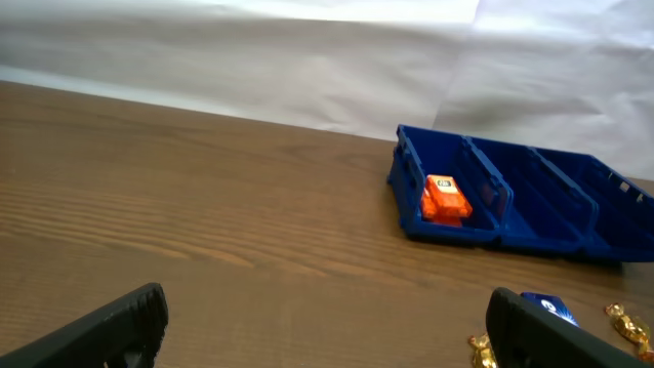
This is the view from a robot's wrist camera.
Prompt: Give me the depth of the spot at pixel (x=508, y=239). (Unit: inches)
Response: 14.7 inches

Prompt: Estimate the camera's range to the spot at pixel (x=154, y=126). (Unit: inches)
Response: 20.9 inches

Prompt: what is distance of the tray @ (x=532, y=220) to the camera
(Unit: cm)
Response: 45.1 centimetres

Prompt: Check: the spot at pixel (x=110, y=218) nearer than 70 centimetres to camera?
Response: yes

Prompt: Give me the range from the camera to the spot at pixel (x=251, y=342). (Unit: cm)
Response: 25.4 centimetres

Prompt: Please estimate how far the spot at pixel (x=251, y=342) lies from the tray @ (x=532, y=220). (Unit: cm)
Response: 39.5 centimetres

